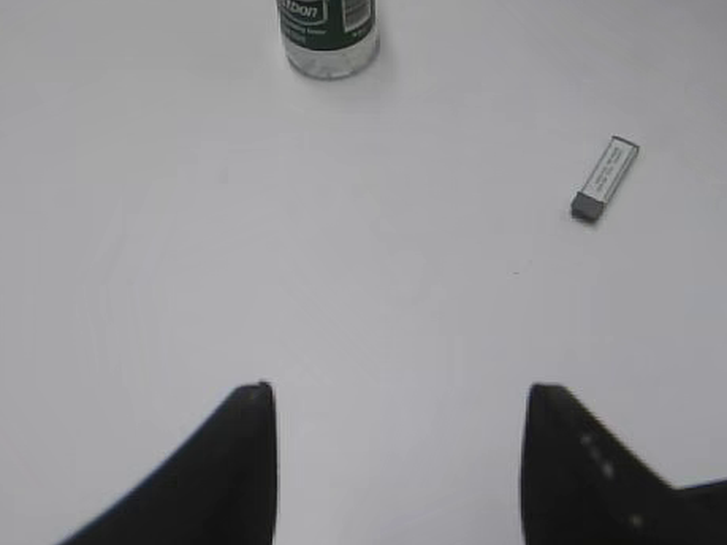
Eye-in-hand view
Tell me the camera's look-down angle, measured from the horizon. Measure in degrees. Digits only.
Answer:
59
